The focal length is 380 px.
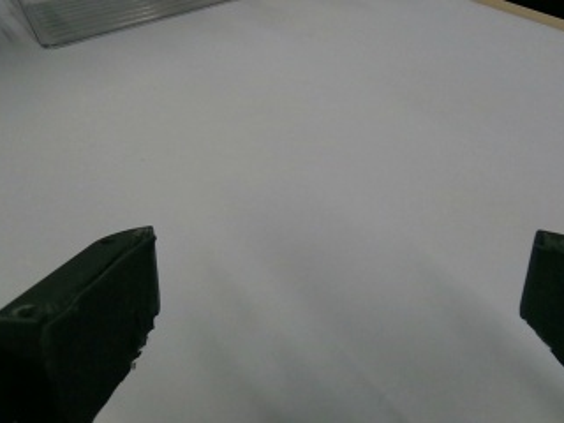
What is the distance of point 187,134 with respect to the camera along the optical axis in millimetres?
230

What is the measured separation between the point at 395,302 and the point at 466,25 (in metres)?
0.29

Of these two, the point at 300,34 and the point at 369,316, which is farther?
the point at 300,34

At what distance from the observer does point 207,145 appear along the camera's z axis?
0.732ft

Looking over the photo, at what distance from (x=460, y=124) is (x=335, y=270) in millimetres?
136

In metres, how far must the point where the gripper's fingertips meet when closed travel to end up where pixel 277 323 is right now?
0.06

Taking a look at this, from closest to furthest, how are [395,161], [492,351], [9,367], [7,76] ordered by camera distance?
[9,367] → [492,351] → [395,161] → [7,76]

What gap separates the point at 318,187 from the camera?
0.652 ft

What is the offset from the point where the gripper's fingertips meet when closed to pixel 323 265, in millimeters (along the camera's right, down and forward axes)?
(4, 15, 55)

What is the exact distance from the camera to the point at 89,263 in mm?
72

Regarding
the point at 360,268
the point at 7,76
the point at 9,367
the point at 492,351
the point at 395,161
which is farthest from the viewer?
the point at 7,76

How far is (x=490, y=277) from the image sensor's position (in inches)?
6.31

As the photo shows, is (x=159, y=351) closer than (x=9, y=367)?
No

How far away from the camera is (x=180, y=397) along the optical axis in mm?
134

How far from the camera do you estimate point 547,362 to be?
136 millimetres

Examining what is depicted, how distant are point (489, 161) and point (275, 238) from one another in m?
0.13

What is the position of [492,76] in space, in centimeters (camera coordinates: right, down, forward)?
(15.2, -9.8, 26.8)

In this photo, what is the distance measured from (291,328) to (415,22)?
30.2 centimetres

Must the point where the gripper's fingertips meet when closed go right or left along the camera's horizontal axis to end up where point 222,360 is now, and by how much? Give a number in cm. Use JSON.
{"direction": "left", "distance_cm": 3.6}

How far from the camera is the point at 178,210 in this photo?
0.626ft

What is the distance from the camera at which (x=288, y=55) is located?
0.960ft

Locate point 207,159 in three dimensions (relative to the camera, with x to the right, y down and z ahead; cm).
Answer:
(-4.1, -2.9, 21.5)

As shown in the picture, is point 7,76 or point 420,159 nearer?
point 420,159

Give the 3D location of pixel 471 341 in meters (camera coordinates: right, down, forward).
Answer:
(0.073, 0.050, 0.142)

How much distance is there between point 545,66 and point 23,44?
404mm

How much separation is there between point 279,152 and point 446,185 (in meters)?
0.09

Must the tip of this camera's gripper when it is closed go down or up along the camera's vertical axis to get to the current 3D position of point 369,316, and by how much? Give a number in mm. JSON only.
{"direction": "down", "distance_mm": 33}
